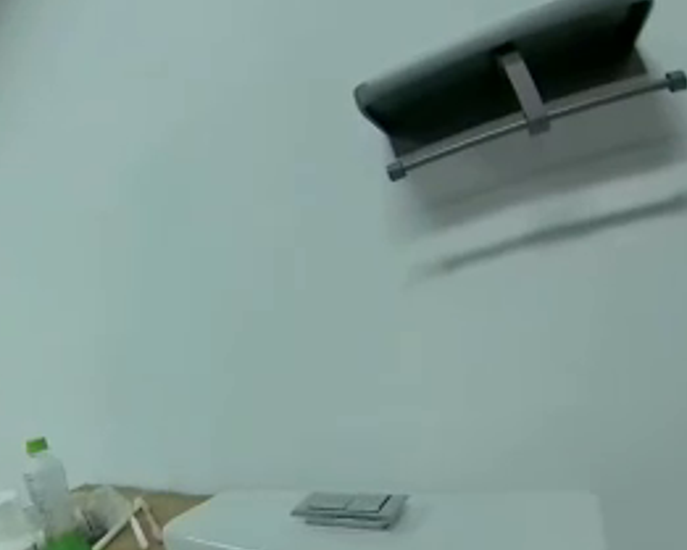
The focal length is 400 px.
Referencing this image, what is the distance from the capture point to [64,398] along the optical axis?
30.80 inches

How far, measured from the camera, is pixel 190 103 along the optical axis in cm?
61.1

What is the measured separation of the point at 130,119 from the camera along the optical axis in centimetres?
67.7

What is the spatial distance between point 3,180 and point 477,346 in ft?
4.273

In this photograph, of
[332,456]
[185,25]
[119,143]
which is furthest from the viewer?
[119,143]

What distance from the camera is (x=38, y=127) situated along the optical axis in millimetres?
839

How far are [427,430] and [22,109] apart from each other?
4.097 ft

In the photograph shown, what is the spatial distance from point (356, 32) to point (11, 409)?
4.511ft

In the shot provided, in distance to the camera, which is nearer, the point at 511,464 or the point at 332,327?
the point at 511,464

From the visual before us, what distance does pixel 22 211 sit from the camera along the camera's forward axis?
879 millimetres

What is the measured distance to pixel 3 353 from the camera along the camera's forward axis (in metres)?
0.961

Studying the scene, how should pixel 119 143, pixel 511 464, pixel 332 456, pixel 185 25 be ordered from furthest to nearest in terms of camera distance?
pixel 119 143, pixel 185 25, pixel 332 456, pixel 511 464

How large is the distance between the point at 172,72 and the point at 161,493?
0.762 m

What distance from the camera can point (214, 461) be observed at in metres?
0.575

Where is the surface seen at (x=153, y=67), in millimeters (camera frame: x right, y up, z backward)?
(-301, 391, -653)

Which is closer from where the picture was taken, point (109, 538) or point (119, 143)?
point (109, 538)

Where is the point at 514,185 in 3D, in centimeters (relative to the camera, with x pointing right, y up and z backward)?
(17.4, 9.2, -43.5)

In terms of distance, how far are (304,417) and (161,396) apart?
0.290 meters

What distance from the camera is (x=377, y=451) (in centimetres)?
47.3

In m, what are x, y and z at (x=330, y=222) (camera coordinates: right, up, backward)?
(-0.015, 0.064, -0.513)

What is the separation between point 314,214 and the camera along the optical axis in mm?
521

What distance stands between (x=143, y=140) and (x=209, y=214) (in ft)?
0.723

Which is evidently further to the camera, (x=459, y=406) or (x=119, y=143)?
(x=119, y=143)
